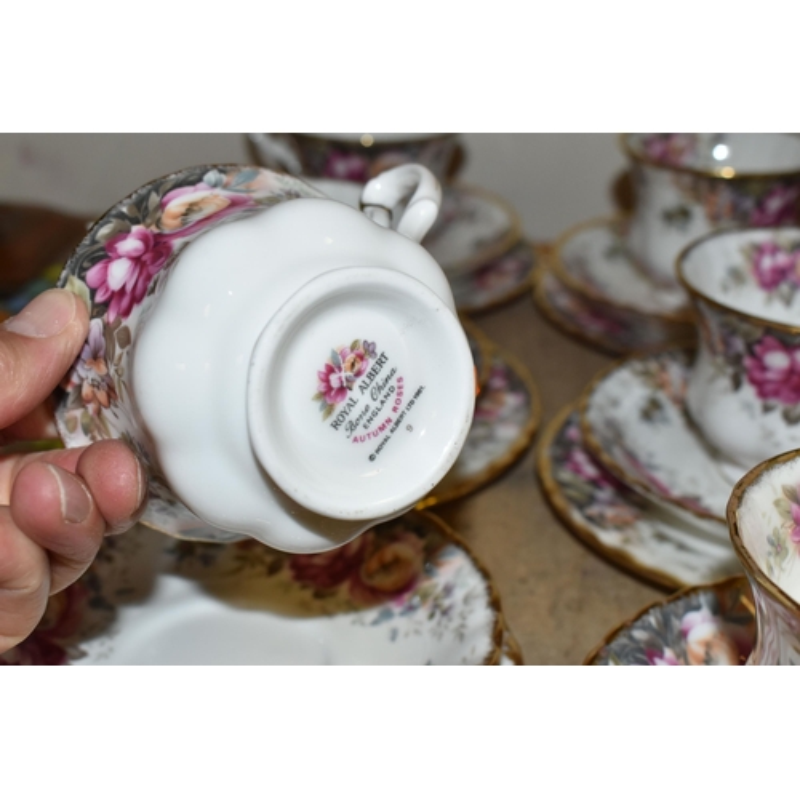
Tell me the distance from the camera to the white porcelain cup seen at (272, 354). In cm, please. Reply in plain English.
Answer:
Seen from the camera, the white porcelain cup seen at (272, 354) lies at a depth of 27.4 cm.
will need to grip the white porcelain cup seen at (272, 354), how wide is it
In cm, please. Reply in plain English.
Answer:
A gripper closing on the white porcelain cup seen at (272, 354) needs an opening of about 8.8 cm.
